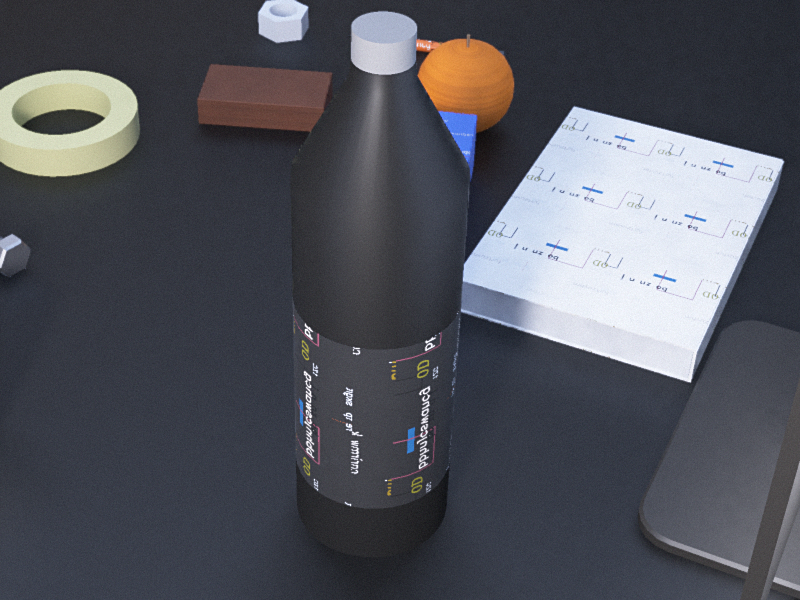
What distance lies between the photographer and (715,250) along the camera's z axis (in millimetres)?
1026

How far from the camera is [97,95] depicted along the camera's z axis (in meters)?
1.177

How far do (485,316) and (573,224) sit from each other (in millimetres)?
100

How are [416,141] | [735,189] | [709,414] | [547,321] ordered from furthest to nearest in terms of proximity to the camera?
[735,189] → [547,321] → [709,414] → [416,141]

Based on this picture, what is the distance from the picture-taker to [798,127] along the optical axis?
3.953 feet

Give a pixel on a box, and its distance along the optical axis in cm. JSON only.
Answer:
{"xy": [263, 97], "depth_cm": 117.1}

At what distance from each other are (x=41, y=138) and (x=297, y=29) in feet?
0.894

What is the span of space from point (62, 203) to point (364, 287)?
0.448 metres

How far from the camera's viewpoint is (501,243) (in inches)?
40.34

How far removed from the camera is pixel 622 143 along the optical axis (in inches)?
44.42

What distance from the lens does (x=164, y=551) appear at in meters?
0.835

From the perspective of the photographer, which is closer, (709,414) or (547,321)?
(709,414)

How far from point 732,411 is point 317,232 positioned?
344 mm

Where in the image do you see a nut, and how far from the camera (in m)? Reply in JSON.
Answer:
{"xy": [283, 20], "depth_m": 1.276}

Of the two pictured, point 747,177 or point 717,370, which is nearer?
point 717,370

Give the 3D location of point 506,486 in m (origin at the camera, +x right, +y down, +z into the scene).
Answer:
(0.063, 0.111, 0.882)

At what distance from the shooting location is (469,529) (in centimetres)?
85.5

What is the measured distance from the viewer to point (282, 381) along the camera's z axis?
3.111 ft

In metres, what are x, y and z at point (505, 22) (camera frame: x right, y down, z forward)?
(0.095, -0.249, 1.328)
